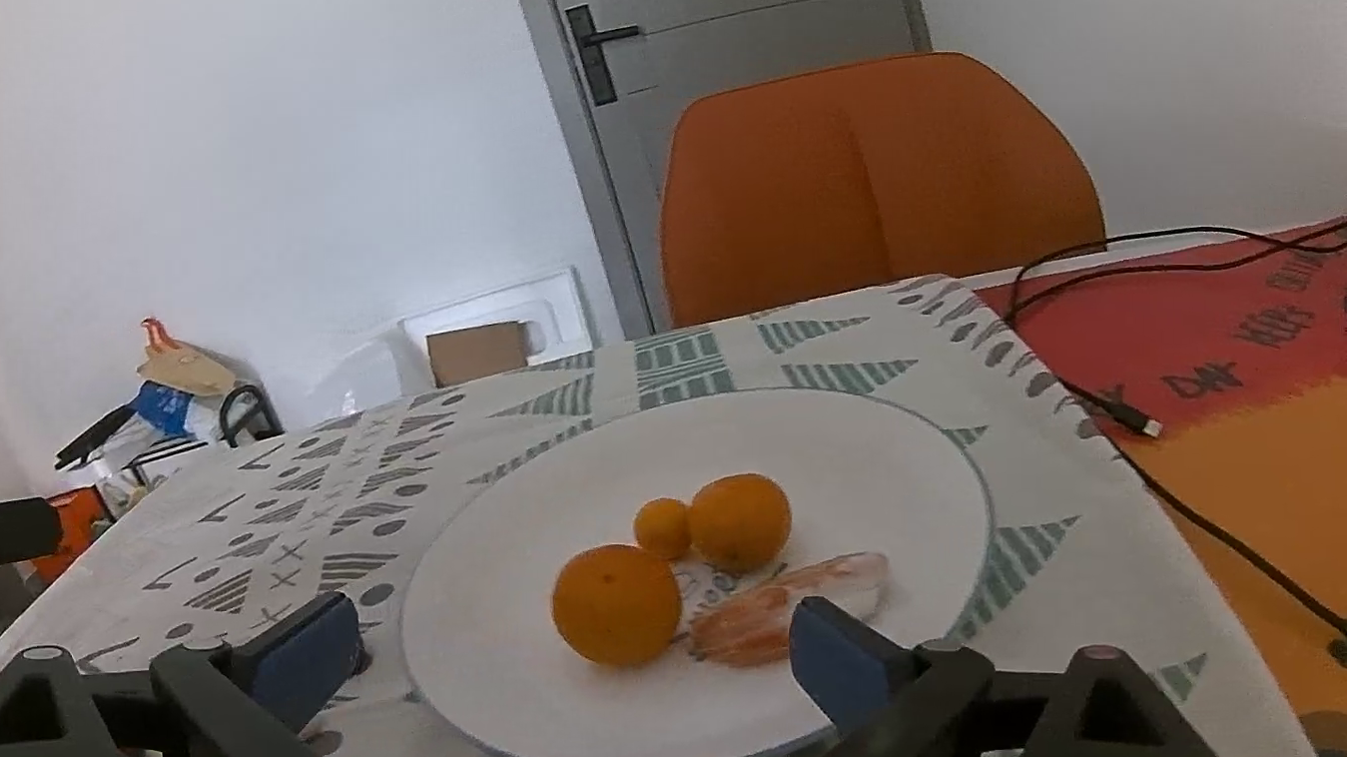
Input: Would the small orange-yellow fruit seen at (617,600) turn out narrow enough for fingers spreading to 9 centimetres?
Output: Yes
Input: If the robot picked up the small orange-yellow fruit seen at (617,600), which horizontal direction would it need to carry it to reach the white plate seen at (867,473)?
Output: Right
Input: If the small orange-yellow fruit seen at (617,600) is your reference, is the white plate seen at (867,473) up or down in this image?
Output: Up
